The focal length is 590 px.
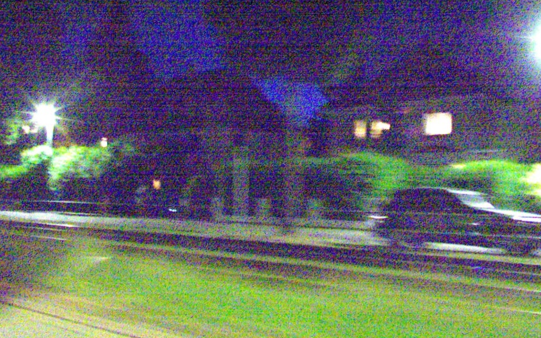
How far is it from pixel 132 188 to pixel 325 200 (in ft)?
49.1

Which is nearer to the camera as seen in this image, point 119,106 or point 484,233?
point 484,233

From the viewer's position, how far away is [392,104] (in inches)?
1172

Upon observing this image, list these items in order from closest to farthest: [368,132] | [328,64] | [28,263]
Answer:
[28,263], [328,64], [368,132]

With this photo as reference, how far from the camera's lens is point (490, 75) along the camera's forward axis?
37.4 metres

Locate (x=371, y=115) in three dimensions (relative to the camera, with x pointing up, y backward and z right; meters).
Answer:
(3.03, -34.78, 5.85)

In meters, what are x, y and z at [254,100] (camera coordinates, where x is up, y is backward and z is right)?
(5.24, -46.54, -1.31)

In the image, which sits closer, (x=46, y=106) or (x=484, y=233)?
(x=484, y=233)

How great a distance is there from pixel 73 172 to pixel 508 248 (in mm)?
27003

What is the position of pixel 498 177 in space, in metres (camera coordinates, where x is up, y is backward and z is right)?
(-0.28, -20.12, 7.58)

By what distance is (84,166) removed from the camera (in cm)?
3432

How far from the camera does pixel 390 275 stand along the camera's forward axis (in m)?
10.5

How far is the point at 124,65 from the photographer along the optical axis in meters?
51.6

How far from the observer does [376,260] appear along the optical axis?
13.6 m

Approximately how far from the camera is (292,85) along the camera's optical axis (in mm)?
18160

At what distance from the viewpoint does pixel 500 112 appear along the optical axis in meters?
32.9

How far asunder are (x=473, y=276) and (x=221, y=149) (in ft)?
105

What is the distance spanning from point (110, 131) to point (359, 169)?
115 feet

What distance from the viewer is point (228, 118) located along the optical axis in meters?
42.6

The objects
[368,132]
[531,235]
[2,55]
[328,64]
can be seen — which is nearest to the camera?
[531,235]

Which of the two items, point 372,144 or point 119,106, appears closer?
point 372,144

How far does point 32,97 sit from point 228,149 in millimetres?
14858

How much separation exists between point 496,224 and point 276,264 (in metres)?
5.76
